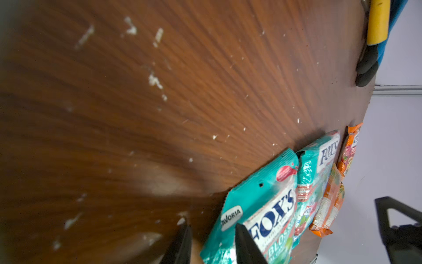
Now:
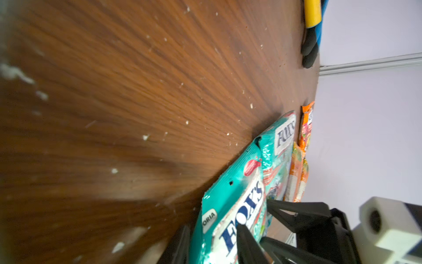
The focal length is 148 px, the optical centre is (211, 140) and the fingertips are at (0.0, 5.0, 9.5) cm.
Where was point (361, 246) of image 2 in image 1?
out of view
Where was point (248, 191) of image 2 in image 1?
[278, 198]
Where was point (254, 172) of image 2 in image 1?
[287, 179]
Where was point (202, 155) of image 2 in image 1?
[250, 159]
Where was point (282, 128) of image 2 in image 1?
[326, 146]
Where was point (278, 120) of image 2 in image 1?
[321, 138]
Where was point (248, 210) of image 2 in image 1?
[275, 217]
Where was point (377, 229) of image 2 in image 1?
out of view
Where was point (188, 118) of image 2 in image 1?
[246, 126]
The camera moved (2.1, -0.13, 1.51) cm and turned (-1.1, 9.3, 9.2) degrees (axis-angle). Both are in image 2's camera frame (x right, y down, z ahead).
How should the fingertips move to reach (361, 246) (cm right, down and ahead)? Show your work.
Match in image 1: out of view, so can't triangulate
Depth by eye ≈ 15.8 cm
Right of the camera ≈ 16.3 cm
Down from the camera ≈ 10.7 cm
From the fingertips = (right, down, depth) − fingertips = (16.3, 10.7, 15.8) − (0.0, 5.0, 9.5) = (16.3, 5.7, 6.3) cm
If I closed now, would that point be between the fingertips? no
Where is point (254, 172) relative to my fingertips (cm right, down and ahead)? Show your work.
Match in image 1: (287, 179)
Lens distortion: small
With the camera's turn undone = (287, 179) rotated by (1.1, -9.3, -9.2) degrees = (263, 164)
Disparity in x = 263 − 254 = 9 px, too small to triangulate
Depth by eye ≈ 15.9 cm
Right of the camera = (x − centre x) × depth / focal length = (254 − 211) × 15.9 / 148 = 4.6 cm
Down from the camera = (y − centre y) × depth / focal length = (172 − 140) × 15.9 / 148 = 3.4 cm
From the fingertips = (right, down, depth) − fingertips = (4.6, 3.4, 15.9) − (0.0, 5.0, 9.5) = (4.6, -1.6, 6.4) cm
If I closed now, would that point be between the fingertips? no
